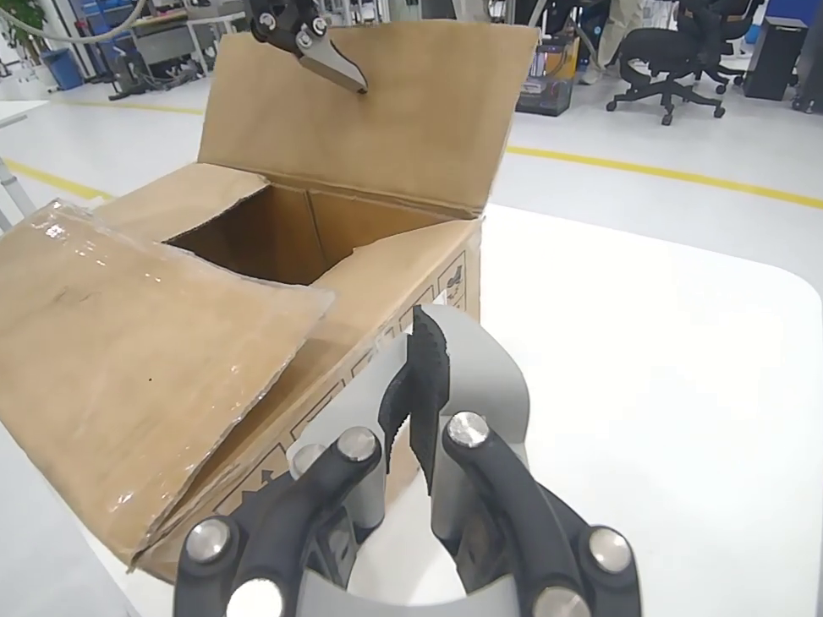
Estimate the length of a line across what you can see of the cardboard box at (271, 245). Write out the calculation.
Actual span ≈ 33.8 cm
Opposite edges: (28, 454), (526, 28)
Apparent span = √((526 - 28)² + (454 - 28)²) = 655 px
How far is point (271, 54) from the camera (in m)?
0.32
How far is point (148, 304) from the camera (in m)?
0.21
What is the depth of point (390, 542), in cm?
27.5
